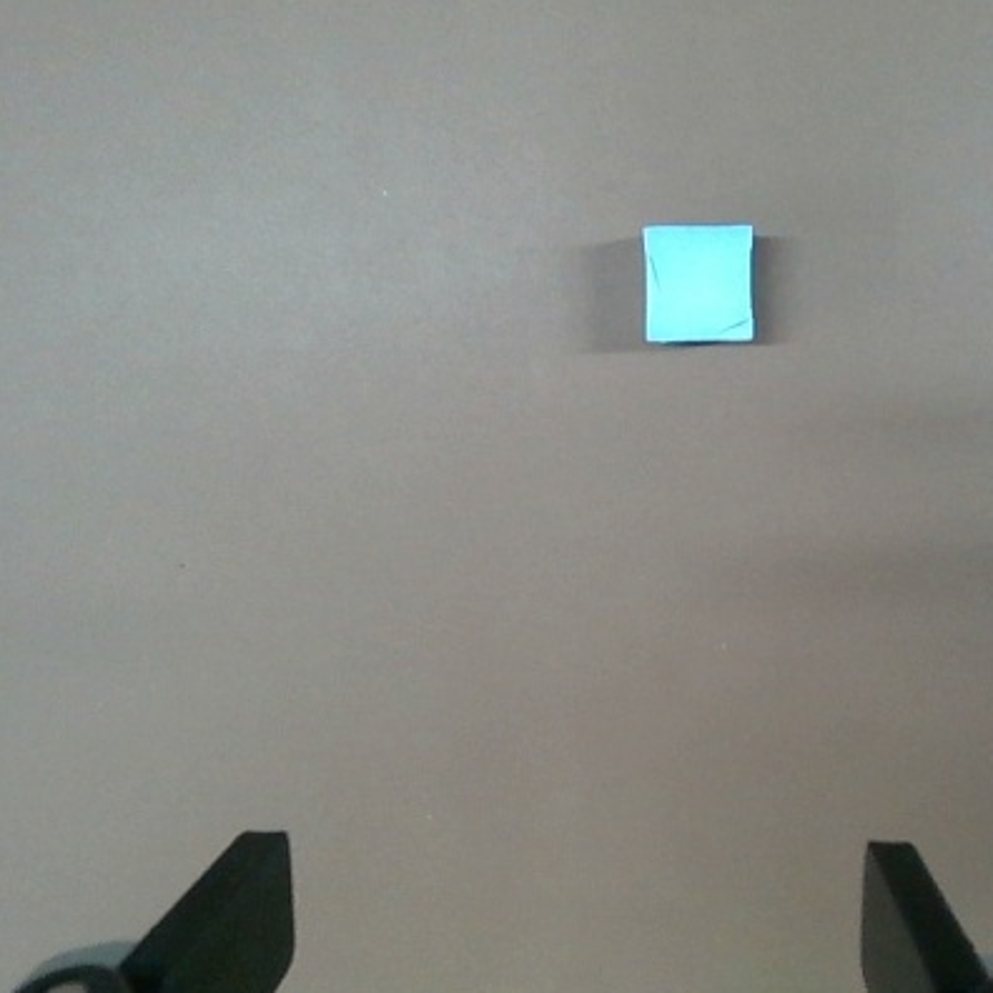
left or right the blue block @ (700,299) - Right.
